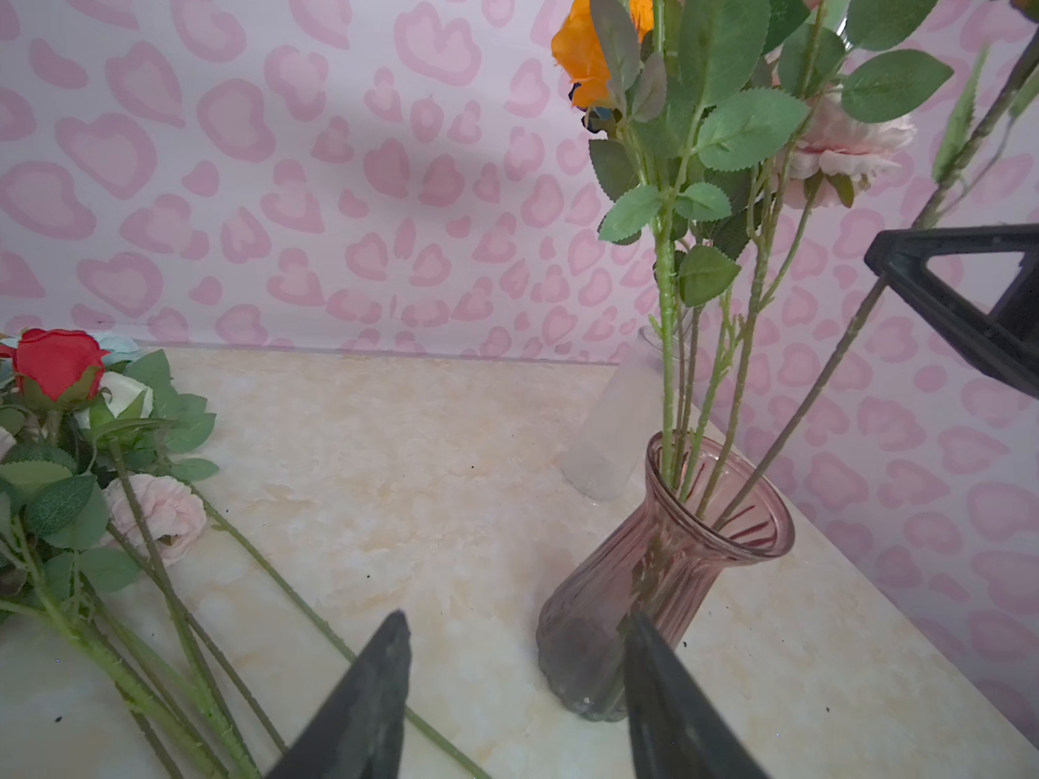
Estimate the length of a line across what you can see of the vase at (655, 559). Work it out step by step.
Real size ≈ 22.6 cm
Edge pixels: (543, 672), (750, 464)
Size in pixels = √((750 − 543)² + (672 − 464)²) = 293 px
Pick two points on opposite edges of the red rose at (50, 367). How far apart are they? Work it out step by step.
Real size ≈ 4.7 cm
Edge pixels: (50, 398), (51, 330)
Size in pixels = √((51 − 50)² + (398 − 330)²) = 68 px
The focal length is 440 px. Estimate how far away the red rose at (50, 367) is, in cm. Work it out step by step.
Depth = focal length × real size / size in pixels = 440 × 4.7 / 68 = 30.4 cm
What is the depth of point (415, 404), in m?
0.589
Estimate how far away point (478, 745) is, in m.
0.317
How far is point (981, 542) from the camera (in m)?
0.571
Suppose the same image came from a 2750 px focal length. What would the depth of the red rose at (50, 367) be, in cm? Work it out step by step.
Depth = focal length × real size / size in pixels = 2750 × 4.7 / 68 = 190.1 cm
